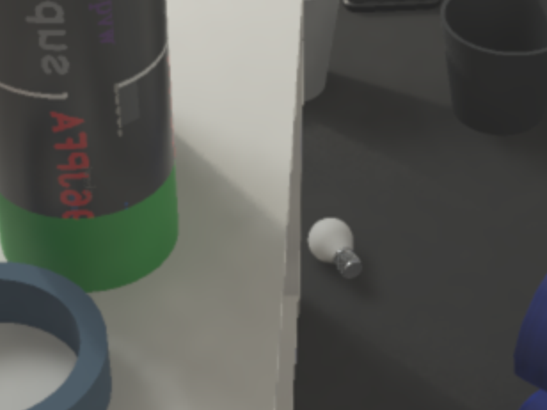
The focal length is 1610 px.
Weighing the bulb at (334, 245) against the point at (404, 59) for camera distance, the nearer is the bulb at (334, 245).
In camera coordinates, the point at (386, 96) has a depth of 114.0 cm.
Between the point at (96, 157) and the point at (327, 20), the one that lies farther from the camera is the point at (327, 20).
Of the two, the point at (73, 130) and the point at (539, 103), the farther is the point at (539, 103).
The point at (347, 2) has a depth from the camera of 121.8 cm.
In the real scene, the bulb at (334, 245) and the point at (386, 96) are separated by 18.8 cm, point to point.
